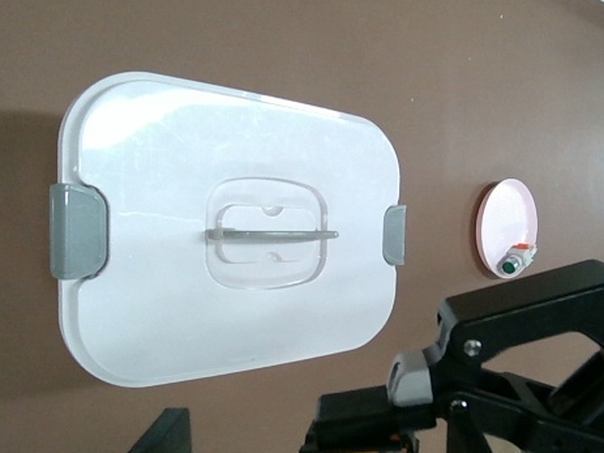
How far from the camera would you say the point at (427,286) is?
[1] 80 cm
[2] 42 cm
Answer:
1
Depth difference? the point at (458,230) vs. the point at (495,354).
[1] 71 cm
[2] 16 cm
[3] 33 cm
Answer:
1
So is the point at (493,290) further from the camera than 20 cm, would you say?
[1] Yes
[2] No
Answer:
2
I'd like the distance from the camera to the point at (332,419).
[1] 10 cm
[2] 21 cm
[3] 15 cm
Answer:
3
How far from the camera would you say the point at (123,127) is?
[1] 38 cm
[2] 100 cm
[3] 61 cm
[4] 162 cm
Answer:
1
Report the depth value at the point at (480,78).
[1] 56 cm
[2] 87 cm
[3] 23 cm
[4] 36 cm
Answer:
2
